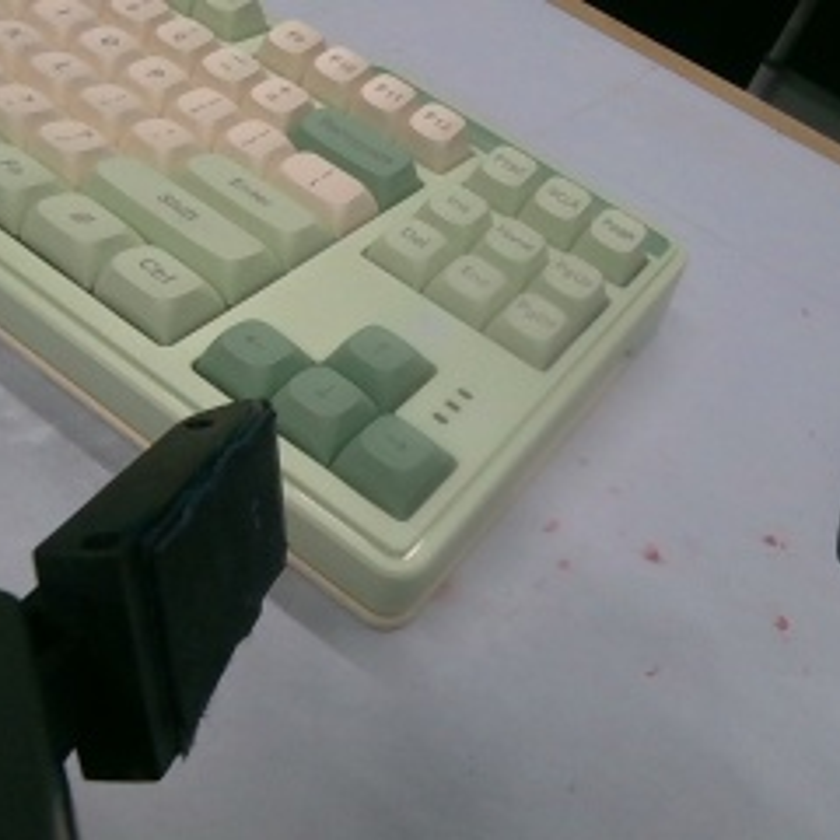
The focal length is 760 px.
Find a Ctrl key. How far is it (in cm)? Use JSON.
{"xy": [155, 292], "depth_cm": 16.3}
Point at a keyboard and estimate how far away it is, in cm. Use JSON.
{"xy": [222, 218], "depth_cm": 18.3}
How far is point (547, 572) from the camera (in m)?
0.181
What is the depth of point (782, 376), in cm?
26.7
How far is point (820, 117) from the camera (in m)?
1.526
